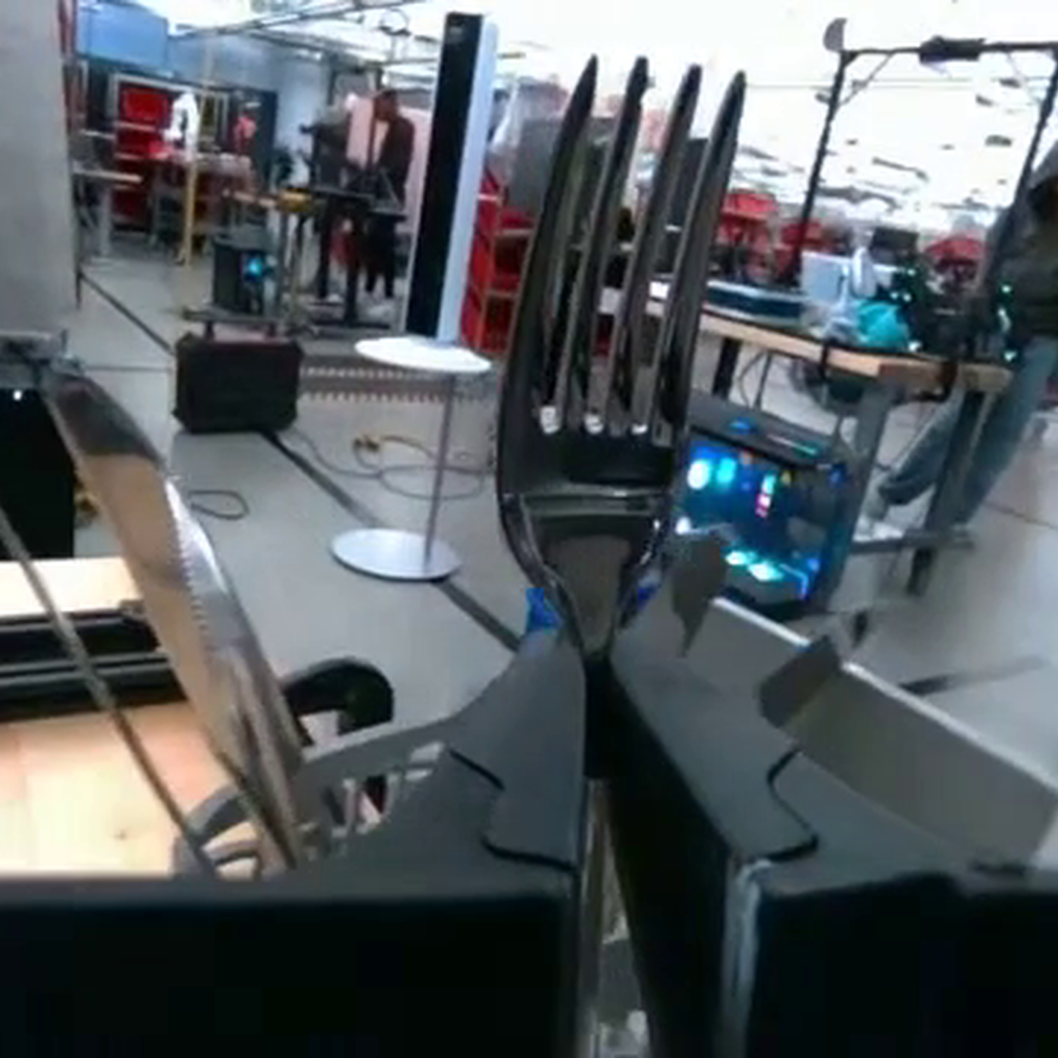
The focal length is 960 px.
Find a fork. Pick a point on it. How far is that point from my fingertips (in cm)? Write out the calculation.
Where the fingertips would meet: at (586, 689), depth ~ 10.9 cm
Fork: at (592, 415), depth ~ 12.0 cm
Ahead = object depth - fingertip depth = 12.0 - 10.9 = 1.1 cm
Right of the fingertips ~ 0.2 cm
Down from the fingertips ~ -3.2 cm
Distance = sqrt(ahead**2 + right**2 + down**2) = sqrt(1.1**2 + 0.2**2 + (-3.2)**2) = 3.4 cm
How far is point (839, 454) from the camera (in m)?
2.93
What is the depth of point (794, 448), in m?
2.98
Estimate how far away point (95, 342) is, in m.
4.52
